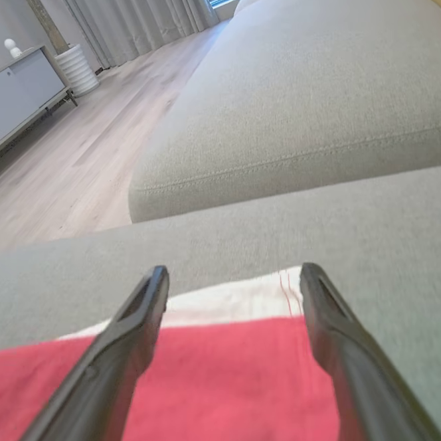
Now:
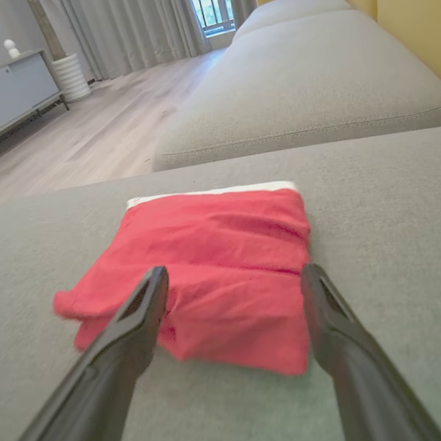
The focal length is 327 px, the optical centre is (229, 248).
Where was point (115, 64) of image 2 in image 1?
[121, 50]
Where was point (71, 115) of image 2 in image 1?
[79, 111]
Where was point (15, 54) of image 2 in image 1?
[16, 53]
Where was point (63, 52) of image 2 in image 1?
[66, 44]
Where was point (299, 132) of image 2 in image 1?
[300, 157]
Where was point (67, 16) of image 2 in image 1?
[67, 4]
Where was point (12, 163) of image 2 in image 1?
[22, 171]
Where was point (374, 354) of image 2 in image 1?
on the gripper
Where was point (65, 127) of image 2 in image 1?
[73, 125]
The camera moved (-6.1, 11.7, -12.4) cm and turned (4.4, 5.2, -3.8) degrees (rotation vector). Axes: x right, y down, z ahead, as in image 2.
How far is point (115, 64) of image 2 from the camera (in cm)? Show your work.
In image 1: (121, 50)
Lens distortion: small
Corrected for the turn = (121, 50) rotated by (-4.4, -5.2, 3.8) degrees = (105, 70)
Parallax in x = 105 - 115 = -10 px
Pixels from centre = 105 - 229 = -124 px
Depth = (focal length * move right - pixels from centre * move ahead) / parallax = (327 * (-6.1) - (-124) * (-12.4)) / (-10) = (-1994.7 - 1537.6) / (-10) = -3532.3 / (-10) = 353.2 cm
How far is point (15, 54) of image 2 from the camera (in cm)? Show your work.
In image 1: (16, 53)
Lens distortion: too large to triangulate
Depth by eye ≈ 256.6 cm
